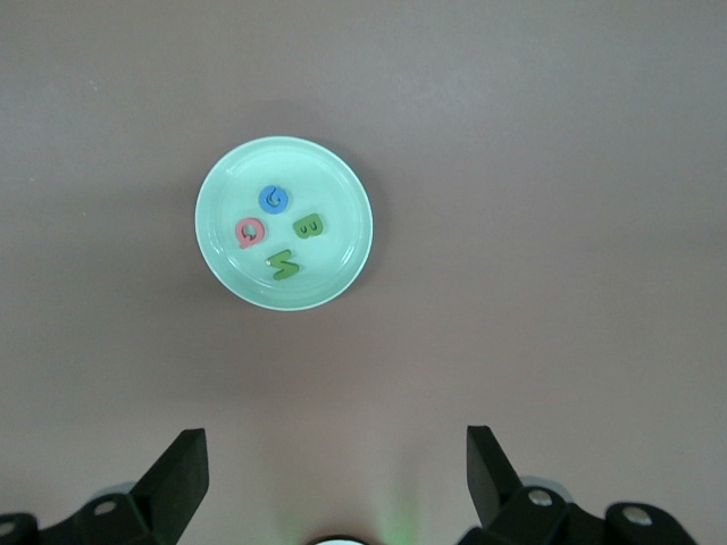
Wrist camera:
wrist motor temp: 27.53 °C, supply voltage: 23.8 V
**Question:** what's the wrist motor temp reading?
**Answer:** The wrist motor temp is 27.53 °C.

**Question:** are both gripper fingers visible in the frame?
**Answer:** Yes, both are visible

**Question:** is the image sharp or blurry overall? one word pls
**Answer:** Sharp

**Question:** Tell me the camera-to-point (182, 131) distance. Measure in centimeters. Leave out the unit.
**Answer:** 48.1

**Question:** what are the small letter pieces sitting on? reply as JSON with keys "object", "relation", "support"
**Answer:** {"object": "letter pieces", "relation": "on", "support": "plate"}

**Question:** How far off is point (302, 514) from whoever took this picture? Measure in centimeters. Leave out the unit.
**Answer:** 65.1

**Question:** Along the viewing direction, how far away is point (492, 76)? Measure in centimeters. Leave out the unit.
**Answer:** 47.2

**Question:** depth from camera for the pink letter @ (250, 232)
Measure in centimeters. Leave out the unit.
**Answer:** 51.3

